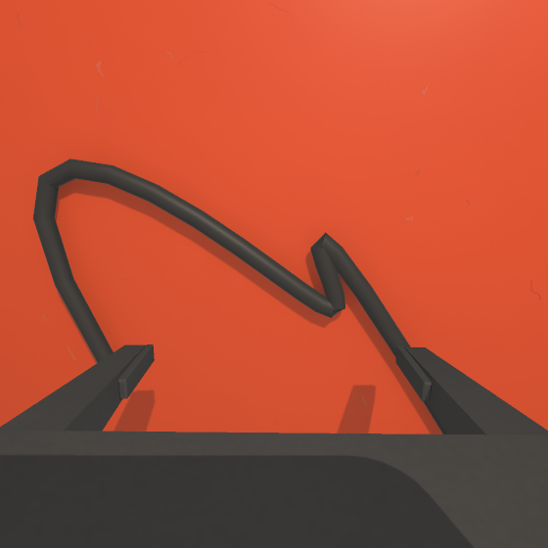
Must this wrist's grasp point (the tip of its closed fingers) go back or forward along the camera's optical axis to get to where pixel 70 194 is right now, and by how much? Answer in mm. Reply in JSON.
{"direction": "forward", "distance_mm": 20}

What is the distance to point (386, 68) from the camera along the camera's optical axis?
11.6cm

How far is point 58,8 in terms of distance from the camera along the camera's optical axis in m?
0.120

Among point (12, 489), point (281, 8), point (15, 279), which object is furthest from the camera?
point (15, 279)

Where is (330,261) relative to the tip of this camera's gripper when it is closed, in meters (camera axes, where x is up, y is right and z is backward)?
(0.028, 0.019, -0.013)

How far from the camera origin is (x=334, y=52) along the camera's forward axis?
0.382 feet

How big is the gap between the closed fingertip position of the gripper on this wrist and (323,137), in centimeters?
7.2

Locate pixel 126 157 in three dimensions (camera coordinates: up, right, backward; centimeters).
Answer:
(4.1, -5.2, -12.9)

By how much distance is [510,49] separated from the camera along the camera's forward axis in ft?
0.370

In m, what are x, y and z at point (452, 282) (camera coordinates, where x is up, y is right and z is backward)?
(-0.003, 0.063, -0.130)

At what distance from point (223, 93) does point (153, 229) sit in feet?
0.173

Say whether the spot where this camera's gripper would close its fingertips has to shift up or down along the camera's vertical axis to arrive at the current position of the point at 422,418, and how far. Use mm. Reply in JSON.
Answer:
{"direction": "down", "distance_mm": 32}

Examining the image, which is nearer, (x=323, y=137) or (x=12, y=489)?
(x=12, y=489)

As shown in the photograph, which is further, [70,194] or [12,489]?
[70,194]

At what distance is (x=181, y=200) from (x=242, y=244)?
0.084 ft

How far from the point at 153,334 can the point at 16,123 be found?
89 mm

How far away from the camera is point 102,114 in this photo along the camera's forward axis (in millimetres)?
126

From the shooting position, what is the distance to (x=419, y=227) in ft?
0.416

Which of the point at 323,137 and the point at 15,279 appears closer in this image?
the point at 323,137

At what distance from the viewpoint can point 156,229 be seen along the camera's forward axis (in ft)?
0.440

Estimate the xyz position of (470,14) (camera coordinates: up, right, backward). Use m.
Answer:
(0.078, 0.059, -0.111)

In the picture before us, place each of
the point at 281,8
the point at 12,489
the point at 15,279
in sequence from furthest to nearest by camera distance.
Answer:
the point at 15,279 > the point at 281,8 > the point at 12,489

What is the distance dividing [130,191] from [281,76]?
6.3 cm

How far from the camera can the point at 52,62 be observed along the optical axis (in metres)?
0.123

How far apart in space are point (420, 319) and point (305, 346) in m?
0.043

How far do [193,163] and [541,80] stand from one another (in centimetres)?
11.4

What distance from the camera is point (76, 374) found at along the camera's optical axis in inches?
5.93
